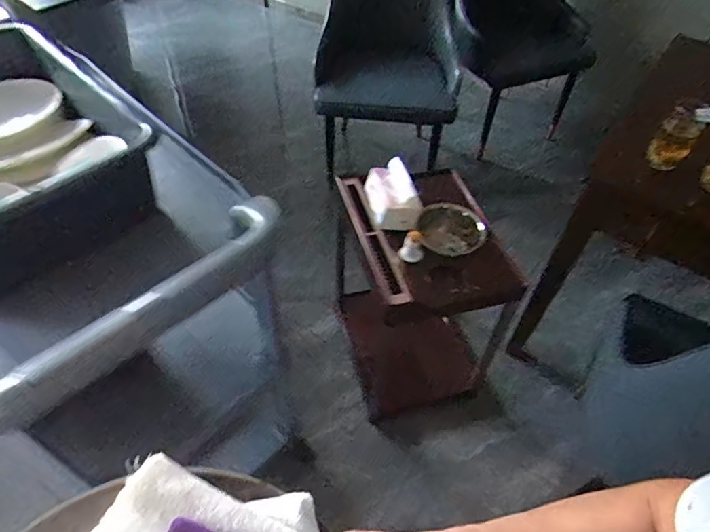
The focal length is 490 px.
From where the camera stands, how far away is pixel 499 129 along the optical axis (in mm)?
2192

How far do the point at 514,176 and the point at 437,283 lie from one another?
1.38 m

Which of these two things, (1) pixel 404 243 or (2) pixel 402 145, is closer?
(1) pixel 404 243

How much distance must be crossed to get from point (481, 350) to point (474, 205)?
54.7 centimetres

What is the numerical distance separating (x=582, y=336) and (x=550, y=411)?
0.26 meters

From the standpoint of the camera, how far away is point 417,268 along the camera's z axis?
1170mm

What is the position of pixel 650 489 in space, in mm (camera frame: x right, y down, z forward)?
(237, 180, 392)

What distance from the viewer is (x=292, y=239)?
1.75m

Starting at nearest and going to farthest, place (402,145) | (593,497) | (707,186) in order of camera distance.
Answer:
1. (593,497)
2. (707,186)
3. (402,145)

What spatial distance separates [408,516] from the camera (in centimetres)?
140.4

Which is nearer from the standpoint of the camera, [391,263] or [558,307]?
[391,263]

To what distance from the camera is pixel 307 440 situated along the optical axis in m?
1.44

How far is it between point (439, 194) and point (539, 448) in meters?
0.82

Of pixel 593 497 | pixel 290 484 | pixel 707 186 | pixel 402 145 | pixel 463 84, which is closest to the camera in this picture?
pixel 593 497

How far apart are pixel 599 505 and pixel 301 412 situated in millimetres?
1166

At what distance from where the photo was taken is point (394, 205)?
1.19 metres

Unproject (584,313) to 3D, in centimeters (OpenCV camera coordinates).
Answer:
(73.0, 15.2, 155.7)

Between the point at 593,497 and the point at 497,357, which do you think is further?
the point at 497,357

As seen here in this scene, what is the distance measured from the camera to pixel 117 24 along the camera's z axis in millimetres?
2315

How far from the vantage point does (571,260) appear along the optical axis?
1.39 m

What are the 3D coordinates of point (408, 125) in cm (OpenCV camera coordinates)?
(22.3, -58.2, 201.9)

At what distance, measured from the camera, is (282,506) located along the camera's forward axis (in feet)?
1.28

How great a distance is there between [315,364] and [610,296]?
93.2 cm
